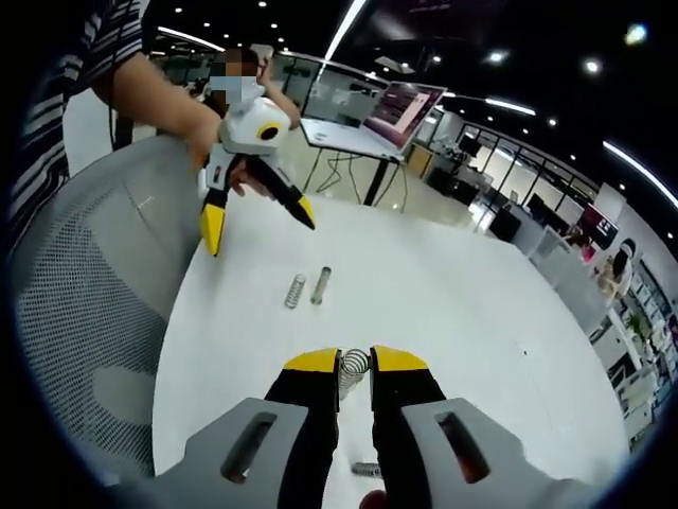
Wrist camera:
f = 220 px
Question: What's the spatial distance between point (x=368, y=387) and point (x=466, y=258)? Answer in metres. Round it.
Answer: 0.49 metres

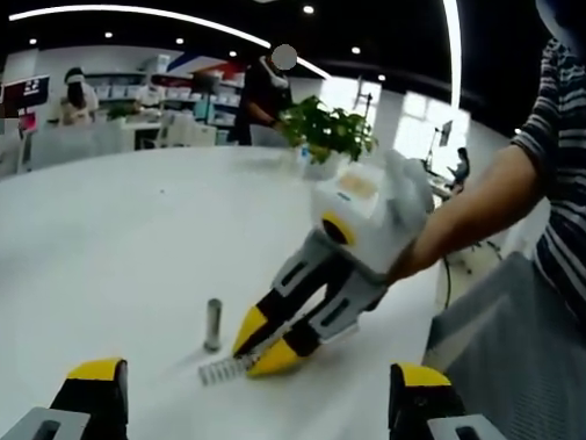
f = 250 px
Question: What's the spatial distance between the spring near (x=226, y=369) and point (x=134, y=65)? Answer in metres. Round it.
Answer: 5.30 metres

